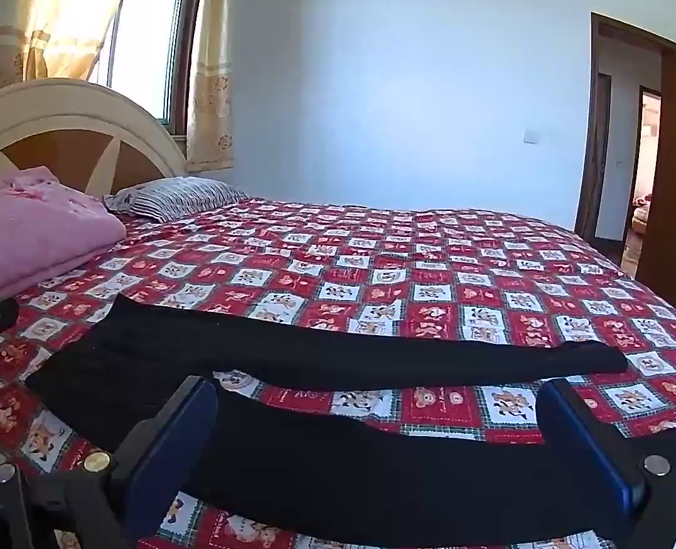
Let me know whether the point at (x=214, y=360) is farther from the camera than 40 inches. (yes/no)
no
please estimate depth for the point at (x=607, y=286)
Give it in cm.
81.5 centimetres
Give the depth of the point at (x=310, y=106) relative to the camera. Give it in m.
2.472 metres
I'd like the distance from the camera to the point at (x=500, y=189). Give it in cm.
241.1 centimetres
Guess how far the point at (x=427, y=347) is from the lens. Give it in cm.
55.4 centimetres
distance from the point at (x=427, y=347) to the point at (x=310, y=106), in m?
2.320 metres
